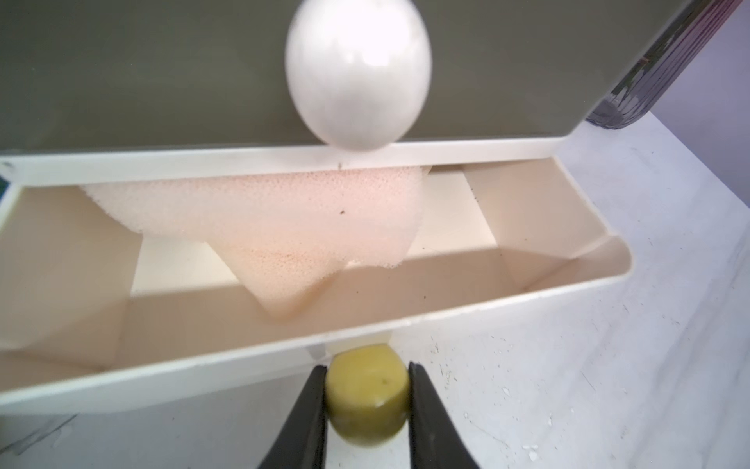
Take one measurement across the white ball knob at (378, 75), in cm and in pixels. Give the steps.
Real size ≈ 2.7 cm
Endpoints: (286, 75), (430, 75)
Apparent size = 430 − 286 = 144 px
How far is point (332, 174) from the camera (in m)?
0.092
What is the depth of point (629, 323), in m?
0.233
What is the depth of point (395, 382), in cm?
7.7
